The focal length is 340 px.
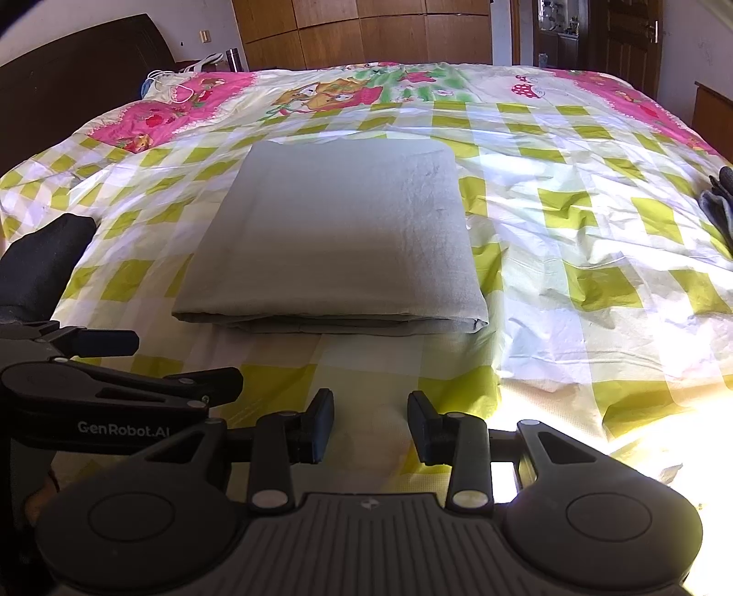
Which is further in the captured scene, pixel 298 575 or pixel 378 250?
pixel 378 250

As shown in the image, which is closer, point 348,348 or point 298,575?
point 298,575

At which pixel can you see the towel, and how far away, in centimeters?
(335, 234), 24.8 centimeters

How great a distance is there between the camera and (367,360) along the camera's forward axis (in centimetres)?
19.5

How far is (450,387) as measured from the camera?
0.579ft

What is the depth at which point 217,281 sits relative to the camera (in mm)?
219

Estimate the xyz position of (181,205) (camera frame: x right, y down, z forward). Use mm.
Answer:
(-236, -141, 369)

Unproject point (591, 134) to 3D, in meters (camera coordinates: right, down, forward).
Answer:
(0.339, -0.279, 0.382)

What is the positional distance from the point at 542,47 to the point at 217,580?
4844mm

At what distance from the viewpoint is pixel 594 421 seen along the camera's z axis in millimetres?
144

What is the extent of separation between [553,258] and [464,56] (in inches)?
91.83

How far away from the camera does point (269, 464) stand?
6.5 cm

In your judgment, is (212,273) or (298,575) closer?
(298,575)

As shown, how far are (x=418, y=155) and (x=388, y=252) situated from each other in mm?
145

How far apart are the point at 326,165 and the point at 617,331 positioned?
0.278m

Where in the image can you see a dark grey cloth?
(719, 202)

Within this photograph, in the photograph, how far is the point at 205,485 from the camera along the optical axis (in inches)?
2.13

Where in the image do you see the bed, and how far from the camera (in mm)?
(573, 257), 240 mm

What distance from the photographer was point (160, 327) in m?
0.240

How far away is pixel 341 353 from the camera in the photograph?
0.655 ft
